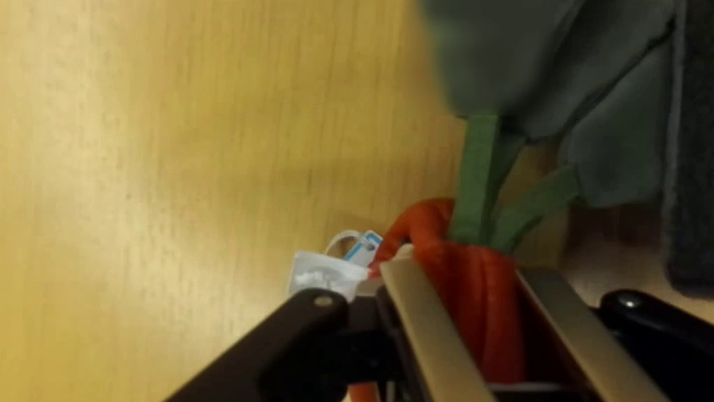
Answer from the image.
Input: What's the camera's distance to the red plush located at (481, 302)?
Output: Estimated at 12.8 cm.
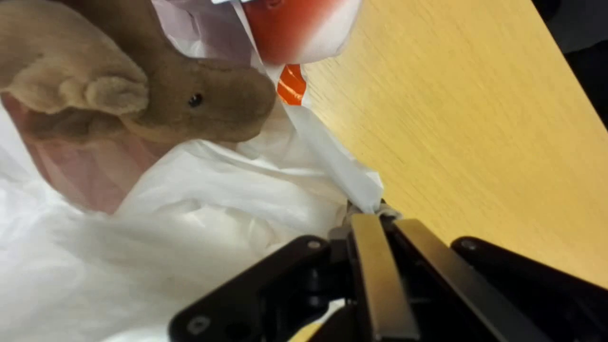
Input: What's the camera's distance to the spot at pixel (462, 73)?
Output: Estimated at 32.4 cm.
